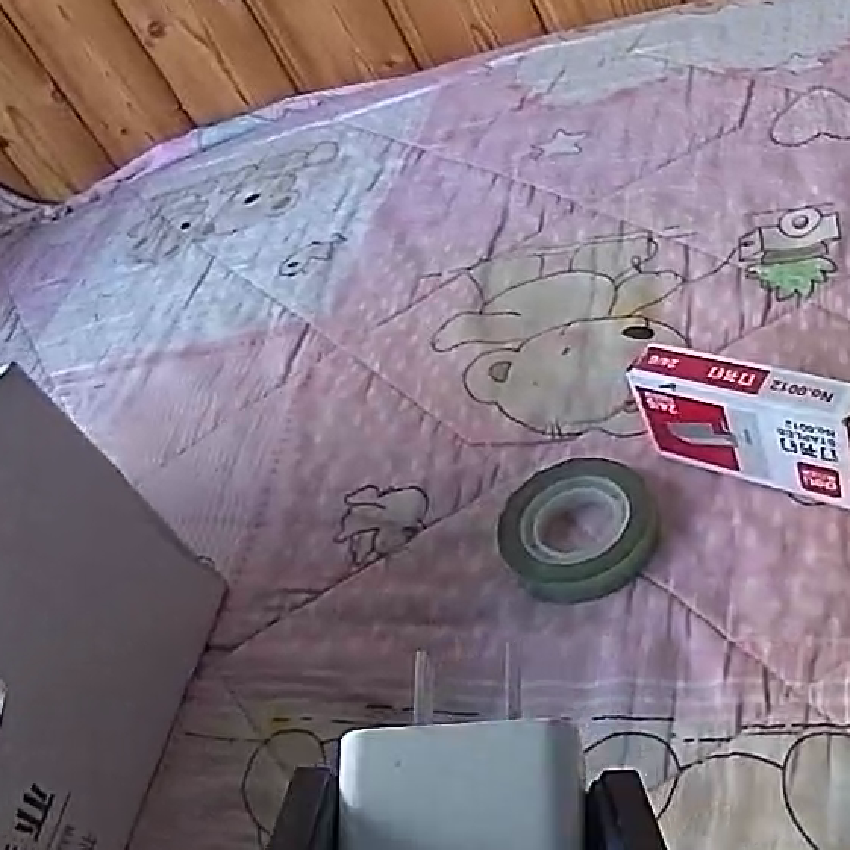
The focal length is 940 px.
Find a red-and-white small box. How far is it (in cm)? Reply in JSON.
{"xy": [770, 426], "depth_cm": 24.3}
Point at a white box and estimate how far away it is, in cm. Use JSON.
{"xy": [29, 570], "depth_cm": 25.1}
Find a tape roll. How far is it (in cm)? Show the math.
Pixel: (578, 529)
Edge pixels: (508, 566), (651, 494)
Span in pixels = √((651 - 508)² + (566 - 494)²) = 160 px
True span ≈ 4.7 cm
Distance = focal length · true span / span in pixels = 940 · 4.7 / 160 = 27.6 cm
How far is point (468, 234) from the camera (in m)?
0.41
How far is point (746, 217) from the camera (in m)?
0.34
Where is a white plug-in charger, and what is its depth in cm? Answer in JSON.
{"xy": [459, 823], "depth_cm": 10.7}
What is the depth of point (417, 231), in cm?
43.0
